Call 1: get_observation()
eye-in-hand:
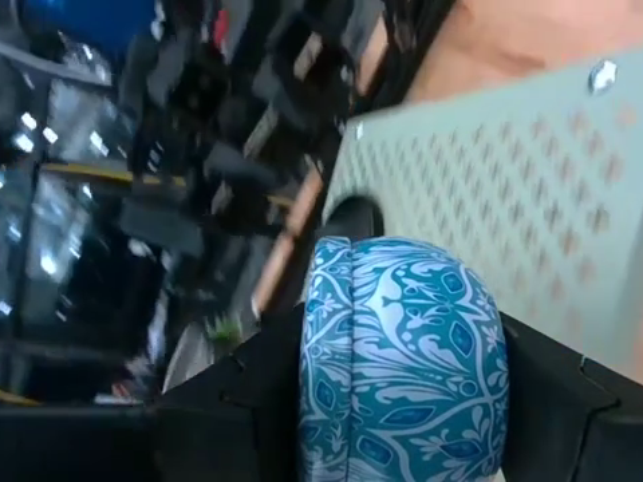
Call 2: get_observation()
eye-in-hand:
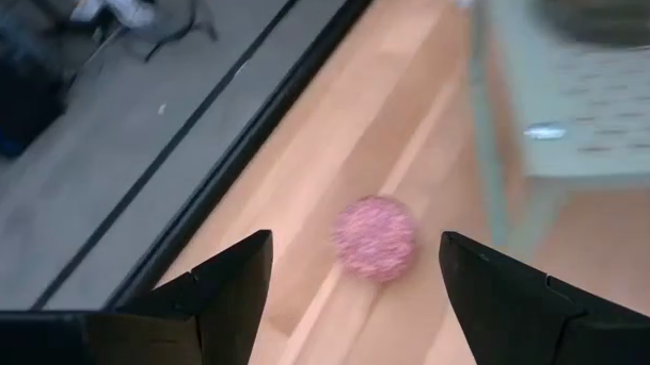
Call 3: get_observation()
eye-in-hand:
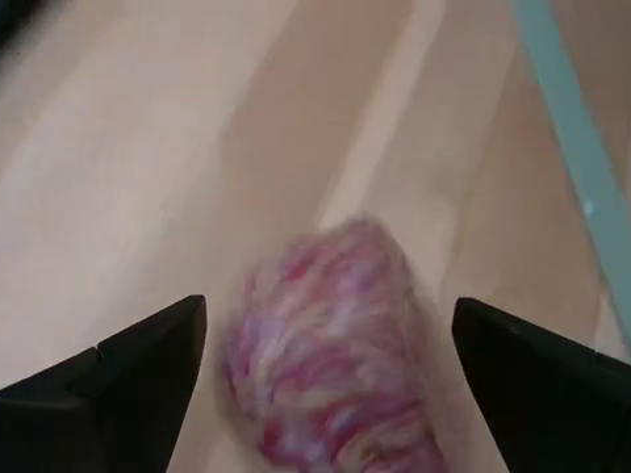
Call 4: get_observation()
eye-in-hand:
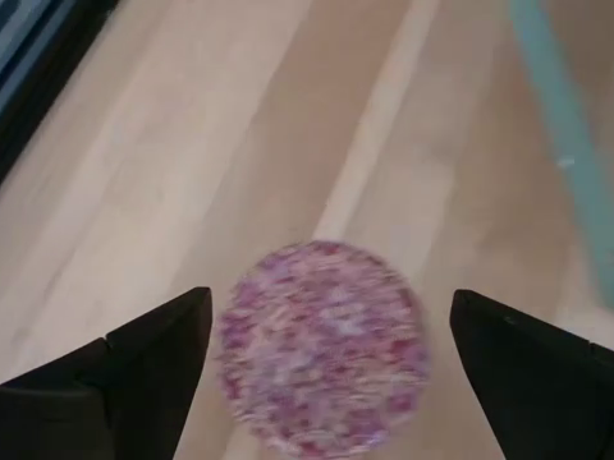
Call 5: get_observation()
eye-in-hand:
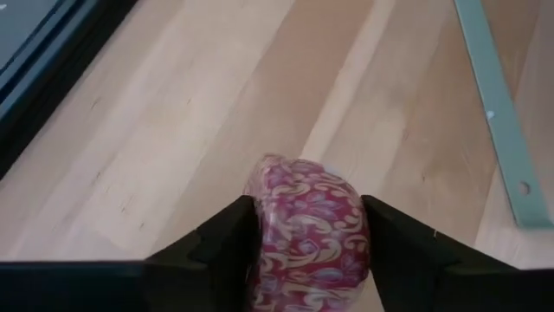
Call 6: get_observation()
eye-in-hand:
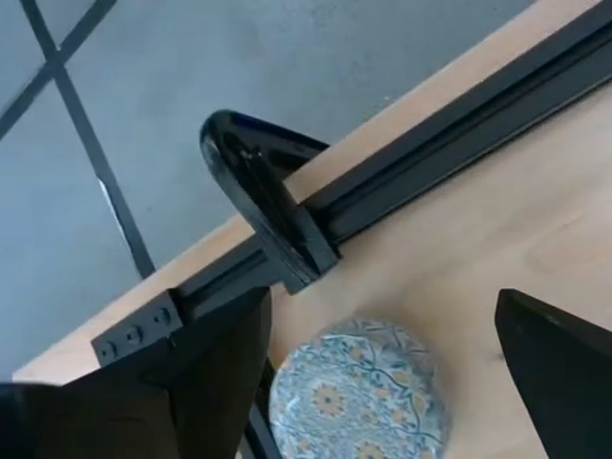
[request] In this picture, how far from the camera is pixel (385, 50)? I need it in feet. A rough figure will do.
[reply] 3 feet.
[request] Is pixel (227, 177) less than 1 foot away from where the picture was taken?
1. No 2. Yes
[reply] 2
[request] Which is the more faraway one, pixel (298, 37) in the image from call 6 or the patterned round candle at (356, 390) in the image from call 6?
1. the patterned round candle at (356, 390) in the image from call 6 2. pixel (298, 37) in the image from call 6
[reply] 2
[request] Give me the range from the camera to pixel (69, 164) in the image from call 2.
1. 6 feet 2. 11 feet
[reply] 1
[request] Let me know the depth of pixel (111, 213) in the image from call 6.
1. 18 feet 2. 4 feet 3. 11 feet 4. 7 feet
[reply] 2
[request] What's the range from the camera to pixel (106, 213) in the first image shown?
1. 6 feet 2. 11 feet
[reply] 2
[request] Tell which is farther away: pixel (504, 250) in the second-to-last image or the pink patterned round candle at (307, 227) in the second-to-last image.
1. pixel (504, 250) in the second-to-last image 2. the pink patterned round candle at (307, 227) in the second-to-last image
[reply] 1
